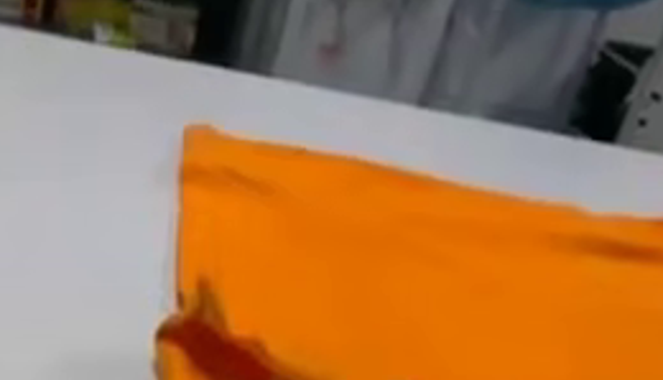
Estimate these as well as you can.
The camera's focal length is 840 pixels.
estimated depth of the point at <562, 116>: 214.7 cm.
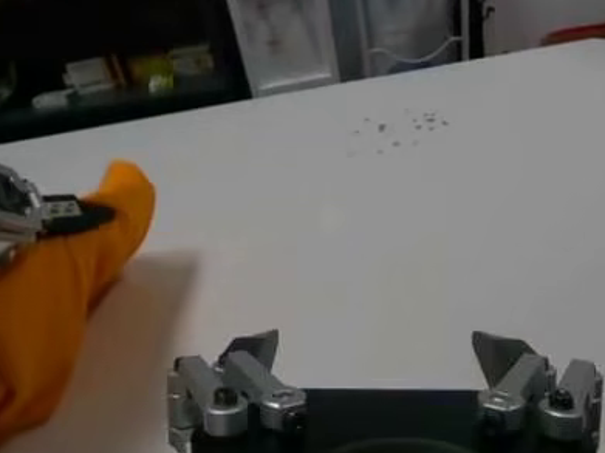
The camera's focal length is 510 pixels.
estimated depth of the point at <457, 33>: 178.9 cm.
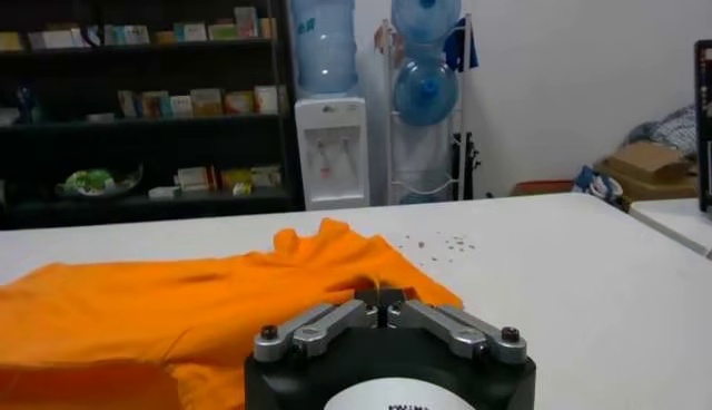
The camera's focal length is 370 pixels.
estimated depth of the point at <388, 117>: 158.8 cm.
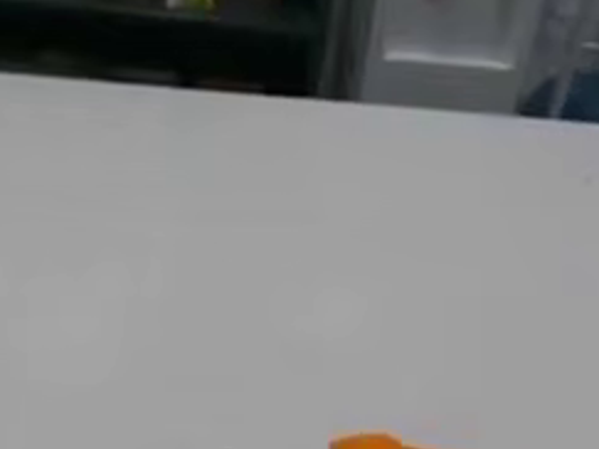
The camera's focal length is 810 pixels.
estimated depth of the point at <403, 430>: 24.5 cm.
